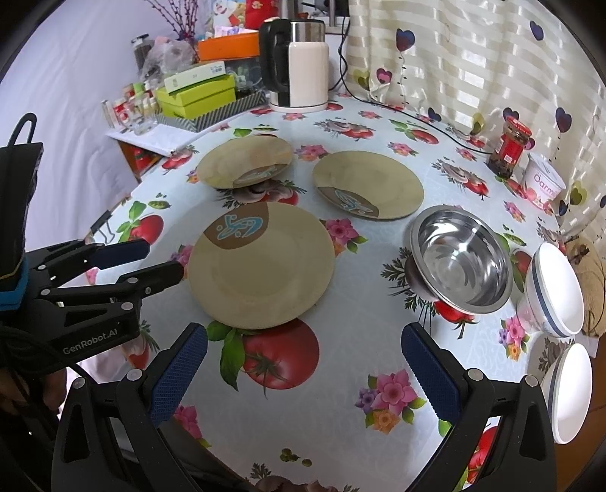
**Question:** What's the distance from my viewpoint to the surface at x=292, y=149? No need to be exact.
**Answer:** 0.36 m

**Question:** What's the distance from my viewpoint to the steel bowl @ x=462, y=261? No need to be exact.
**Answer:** 0.23 m

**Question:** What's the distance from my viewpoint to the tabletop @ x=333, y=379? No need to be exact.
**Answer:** 0.17 m

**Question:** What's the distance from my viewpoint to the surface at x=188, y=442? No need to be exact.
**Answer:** 0.13 m

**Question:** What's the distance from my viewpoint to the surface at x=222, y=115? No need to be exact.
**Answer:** 0.46 m

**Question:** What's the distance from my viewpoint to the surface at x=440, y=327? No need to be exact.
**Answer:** 0.19 m

